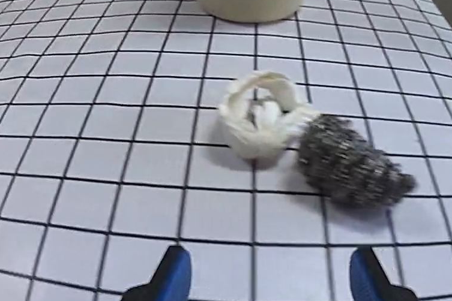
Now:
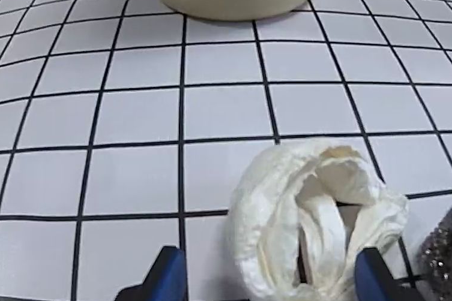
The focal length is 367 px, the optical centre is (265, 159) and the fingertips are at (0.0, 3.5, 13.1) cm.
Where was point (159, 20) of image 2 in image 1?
[198, 19]
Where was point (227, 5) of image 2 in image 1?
[241, 11]
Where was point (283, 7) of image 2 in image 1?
[275, 16]
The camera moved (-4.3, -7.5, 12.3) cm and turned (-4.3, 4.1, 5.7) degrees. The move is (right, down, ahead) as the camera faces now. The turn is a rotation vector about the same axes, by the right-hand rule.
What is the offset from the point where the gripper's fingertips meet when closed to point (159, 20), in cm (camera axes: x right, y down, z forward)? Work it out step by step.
In image 1: (198, 19)
Lens distortion: too large to triangulate
Depth by eye ≈ 22.7 cm
Right of the camera ≈ -7.1 cm
Down from the camera ≈ -9.4 cm
From the fingertips = (right, down, depth) - fingertips = (-7.1, -9.4, 22.7) - (0.0, 3.5, 13.1) = (-7.1, -12.9, 9.6) cm
Would the fingertips close on that exact spot? no
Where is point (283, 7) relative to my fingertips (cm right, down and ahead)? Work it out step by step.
In image 1: (275, 16)
Lens distortion: large, but it mostly cancels out here
Corrected for the turn = (275, 16) rotated by (4.3, -4.1, -5.7) degrees = (232, -16)
Shift in x = 232 - 283 = -51 px
Pixels from centre = 232 - 265 = -33 px
Depth = (focal length · move right - pixels from centre · move ahead) / shift = (367 · (-4.3) - (-33) · 12.3) / (-51) = (-1578.1 - (-405.9)) / (-51) = -1172.2 / (-51) = 23.0 cm
Right of the camera ≈ 1.2 cm
Down from the camera ≈ -10.1 cm
From the fingertips = (right, down, depth) - fingertips = (1.2, -10.1, 23.0) - (0.0, 3.5, 13.1) = (1.2, -13.6, 9.9) cm
Would the fingertips close on that exact spot? no
